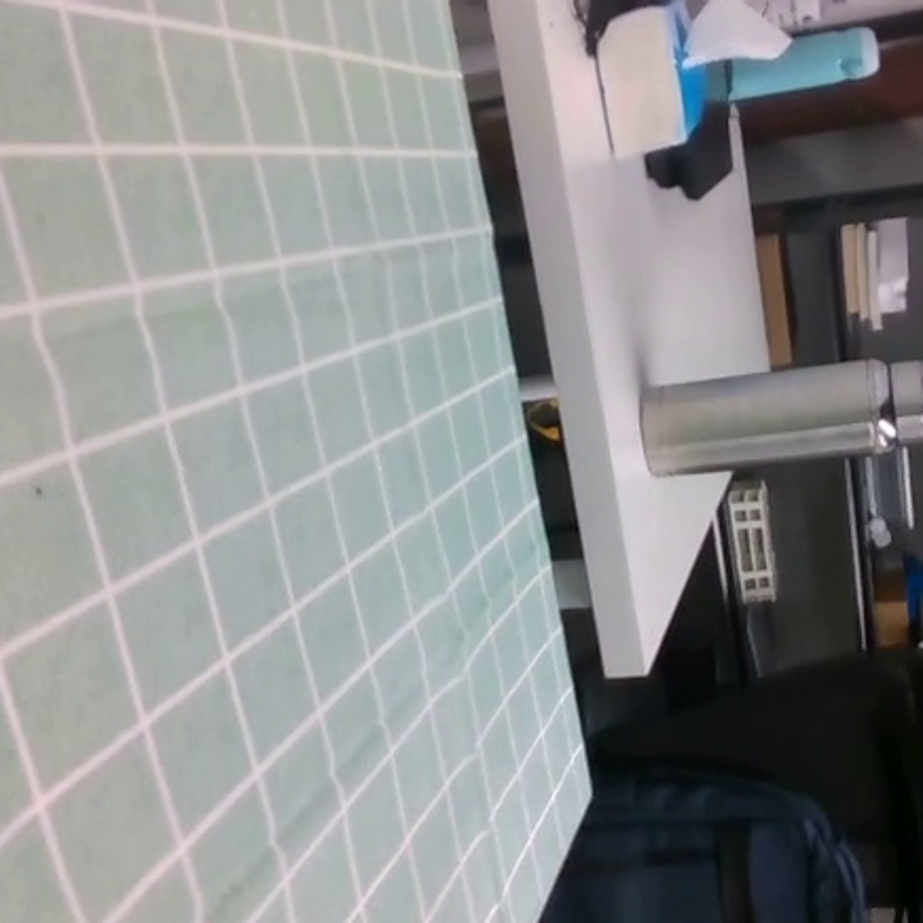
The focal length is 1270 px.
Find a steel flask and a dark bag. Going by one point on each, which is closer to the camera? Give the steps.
Steel flask: at (788, 415), depth ≈ 103.9 cm
Dark bag: at (701, 892), depth ≈ 155.9 cm
Comparison: 103.9 < 155.9
Answer: steel flask
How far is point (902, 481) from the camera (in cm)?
263.9
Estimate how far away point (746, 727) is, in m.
1.763
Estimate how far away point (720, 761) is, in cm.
169.2
